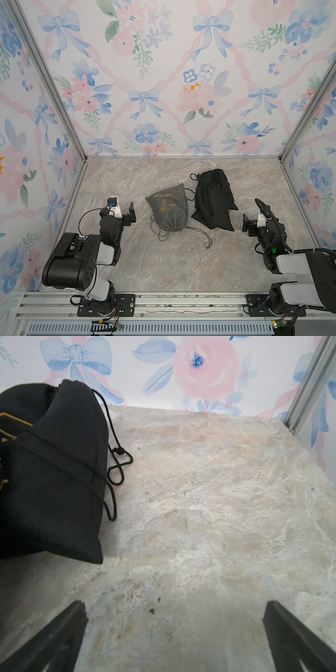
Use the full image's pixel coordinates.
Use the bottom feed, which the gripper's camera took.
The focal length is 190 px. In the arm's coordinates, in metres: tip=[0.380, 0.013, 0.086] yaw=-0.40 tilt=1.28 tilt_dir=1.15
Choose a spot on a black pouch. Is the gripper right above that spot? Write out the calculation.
Black pouch: pixel (51, 466)
Spot straight below the gripper: (170, 649)
Gap right in the picture ≈ -0.111 m
Gap up in the picture ≈ 0.103 m
Picture right, in the arm's axes = (cos(yaw), sin(yaw)) = (cos(-0.40), sin(-0.40)) = (0.921, -0.389)
Picture up, in the arm's axes = (-sin(yaw), cos(yaw)) = (0.389, 0.921)
Move = gap right × picture right + gap up × picture up = -0.111 × (0.921, -0.389) + 0.103 × (0.389, 0.921) = (-0.062, 0.138) m
Target = tip + move = (0.380, 0.013) + (-0.062, 0.138) = (0.318, 0.151) m
Distance to move = √((-0.062)² + 0.138²) = 0.151 m
Lined up (within 0.02 m)? 0.151 ≥ 0.02, so no
